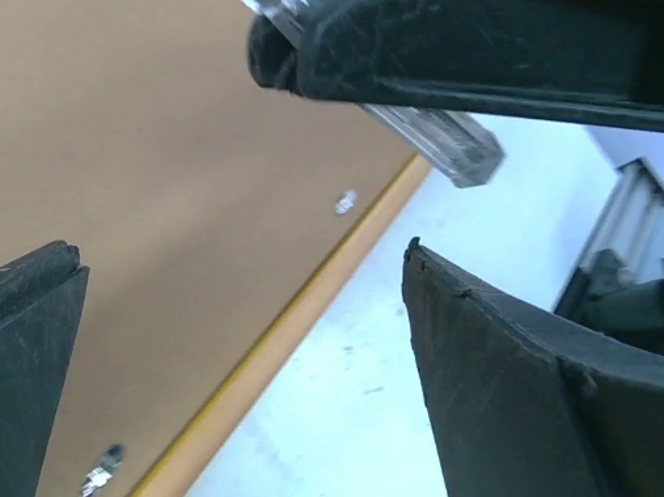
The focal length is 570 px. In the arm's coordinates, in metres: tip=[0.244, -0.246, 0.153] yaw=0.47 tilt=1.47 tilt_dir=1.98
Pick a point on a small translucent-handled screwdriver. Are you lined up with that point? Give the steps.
Small translucent-handled screwdriver: at (448, 137)
Spot straight below the gripper: (239, 254)
Error right in the image ~ 0.017 m
Error up in the image ~ 0.008 m
Image right, in the arm's axes = (cos(yaw), sin(yaw)) = (cos(0.47), sin(0.47)) = (0.892, 0.453)
Image up, in the arm's axes = (-sin(yaw), cos(yaw)) = (-0.453, 0.892)
Move = error right * image right + error up * image up = 0.017 * (0.892, 0.453) + 0.008 * (-0.453, 0.892) = (0.012, 0.015) m
Goal = tip + move = (0.244, -0.246) + (0.012, 0.015) = (0.256, -0.231) m
Length of the move = sqrt(0.012**2 + 0.015**2) = 0.019 m
Lined up (within 0.02 m)? 0.019 < 0.02, so yes
